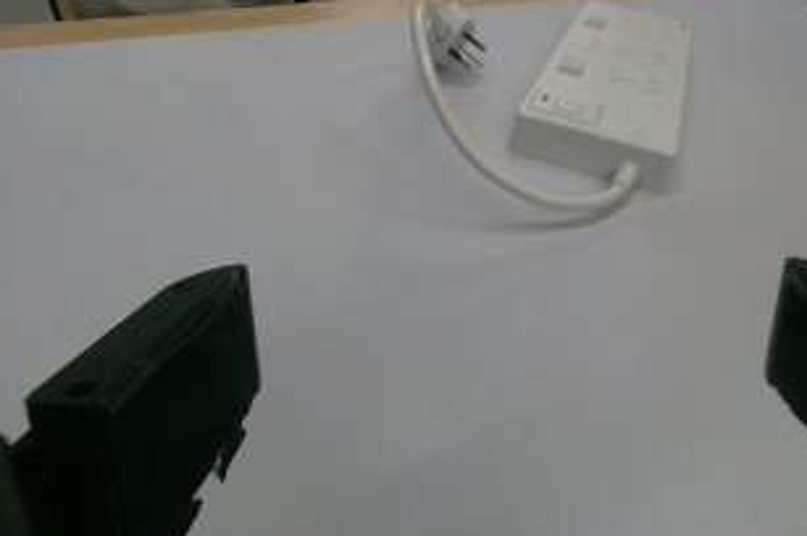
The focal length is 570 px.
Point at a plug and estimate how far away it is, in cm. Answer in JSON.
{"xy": [450, 32], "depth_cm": 35.8}
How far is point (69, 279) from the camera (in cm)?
22.1
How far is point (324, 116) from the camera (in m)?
0.330
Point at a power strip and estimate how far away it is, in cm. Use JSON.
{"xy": [600, 114], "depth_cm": 31.5}
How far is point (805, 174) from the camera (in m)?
0.339
